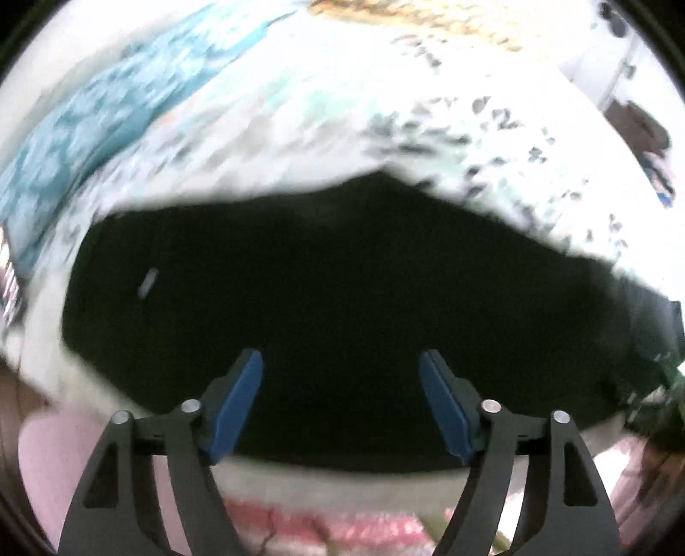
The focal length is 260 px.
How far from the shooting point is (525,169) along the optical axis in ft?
0.990

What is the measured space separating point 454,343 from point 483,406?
0.382 ft

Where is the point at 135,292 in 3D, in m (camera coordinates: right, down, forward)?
(-0.184, 0.008, 0.188)

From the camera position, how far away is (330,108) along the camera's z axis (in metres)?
0.333

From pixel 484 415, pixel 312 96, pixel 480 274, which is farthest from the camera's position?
pixel 312 96

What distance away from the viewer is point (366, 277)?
200 millimetres

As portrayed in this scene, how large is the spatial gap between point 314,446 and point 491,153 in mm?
421

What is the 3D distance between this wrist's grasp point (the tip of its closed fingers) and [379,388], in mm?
60

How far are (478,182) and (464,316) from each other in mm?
190

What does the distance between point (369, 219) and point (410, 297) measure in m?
0.075

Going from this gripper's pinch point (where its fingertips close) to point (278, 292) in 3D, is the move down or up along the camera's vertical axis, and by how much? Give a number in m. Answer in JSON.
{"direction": "up", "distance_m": 0.028}

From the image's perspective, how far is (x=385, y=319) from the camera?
0.188 m

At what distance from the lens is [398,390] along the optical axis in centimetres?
16.8

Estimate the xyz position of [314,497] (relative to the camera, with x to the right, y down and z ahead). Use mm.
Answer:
(-18, 157, 147)

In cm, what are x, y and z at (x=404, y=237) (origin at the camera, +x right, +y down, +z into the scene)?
(5.5, -3.8, 21.3)

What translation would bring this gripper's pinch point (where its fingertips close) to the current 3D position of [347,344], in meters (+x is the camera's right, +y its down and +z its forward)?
(0.006, 0.008, 0.050)

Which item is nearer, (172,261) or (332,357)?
(332,357)

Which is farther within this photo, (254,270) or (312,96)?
(312,96)

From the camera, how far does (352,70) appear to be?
0.391m

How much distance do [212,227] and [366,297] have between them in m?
0.152

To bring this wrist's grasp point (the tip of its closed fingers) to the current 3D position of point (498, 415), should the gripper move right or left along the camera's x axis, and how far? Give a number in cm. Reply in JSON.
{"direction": "right", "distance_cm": 5.1}

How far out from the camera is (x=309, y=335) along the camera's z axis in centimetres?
18.3

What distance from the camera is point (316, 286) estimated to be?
0.197 m

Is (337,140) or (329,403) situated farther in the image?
(337,140)

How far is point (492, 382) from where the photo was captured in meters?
0.167

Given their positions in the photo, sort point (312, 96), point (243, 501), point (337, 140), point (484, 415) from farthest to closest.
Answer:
point (312, 96) > point (337, 140) > point (243, 501) > point (484, 415)

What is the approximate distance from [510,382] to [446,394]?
0.443 feet
